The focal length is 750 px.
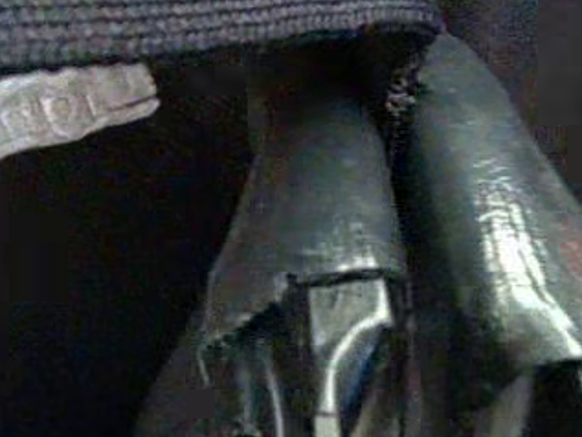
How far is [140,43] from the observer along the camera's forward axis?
5.7 cm

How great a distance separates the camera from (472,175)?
0.06 meters

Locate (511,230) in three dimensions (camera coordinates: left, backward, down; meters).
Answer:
(-0.017, -0.059, 0.001)

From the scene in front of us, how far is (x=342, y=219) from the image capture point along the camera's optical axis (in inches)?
2.28

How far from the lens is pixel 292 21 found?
6.3 centimetres

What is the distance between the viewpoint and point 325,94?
0.222 ft

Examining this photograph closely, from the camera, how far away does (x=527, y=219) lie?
5.9 centimetres

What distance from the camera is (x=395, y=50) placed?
0.231 feet

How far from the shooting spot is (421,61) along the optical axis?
0.07m

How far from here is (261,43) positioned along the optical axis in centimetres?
6.2
